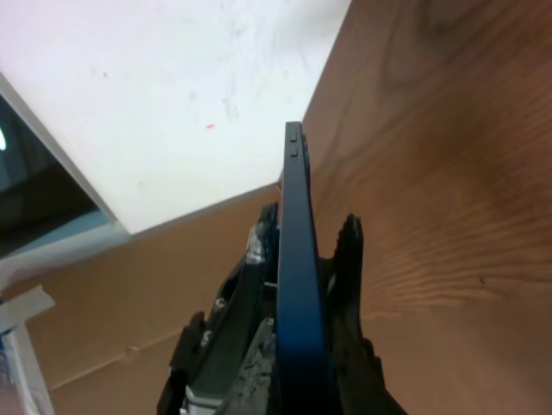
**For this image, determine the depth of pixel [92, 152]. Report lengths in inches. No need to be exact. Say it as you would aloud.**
twenty-one inches

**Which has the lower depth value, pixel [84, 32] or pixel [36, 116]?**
pixel [84, 32]

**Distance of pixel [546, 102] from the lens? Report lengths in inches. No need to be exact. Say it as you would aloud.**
ten inches

